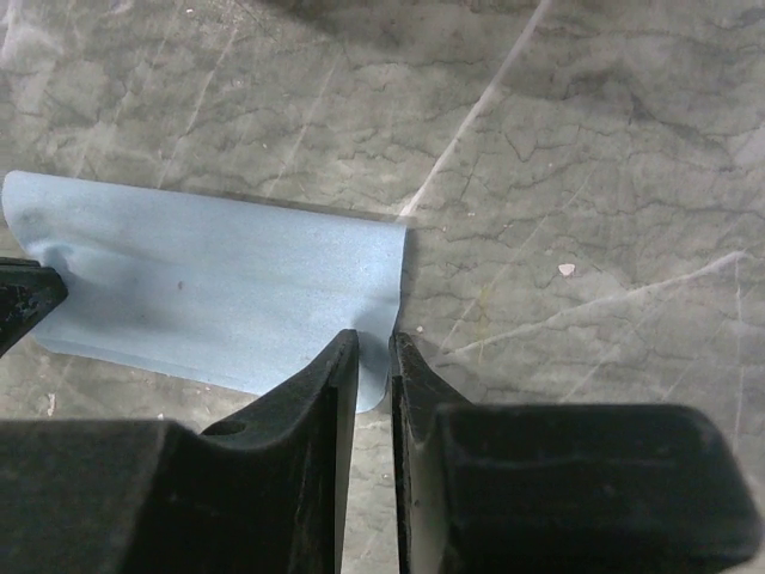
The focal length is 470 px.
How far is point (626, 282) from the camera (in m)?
0.137
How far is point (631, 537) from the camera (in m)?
0.033
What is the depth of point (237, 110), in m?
0.147
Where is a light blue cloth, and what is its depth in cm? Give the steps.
Location: (208, 289)
Opposite edges: (182, 376), (208, 197)
Span in pixels = √((208 − 182)² + (376 − 197)²) = 181 px
Physical span ≈ 6.6 cm
Depth = focal length × physical span ÷ span in pixels = 470 × 6.6 ÷ 181 = 17.1 cm
